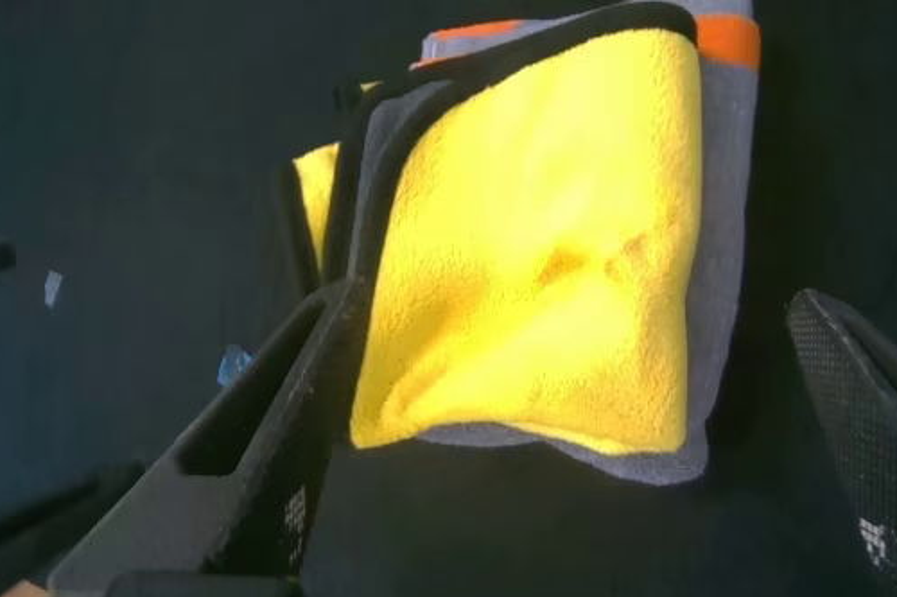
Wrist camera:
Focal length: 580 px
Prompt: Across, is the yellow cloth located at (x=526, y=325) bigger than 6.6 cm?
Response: Yes

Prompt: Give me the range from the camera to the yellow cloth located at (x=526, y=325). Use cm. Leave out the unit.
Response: 19.7

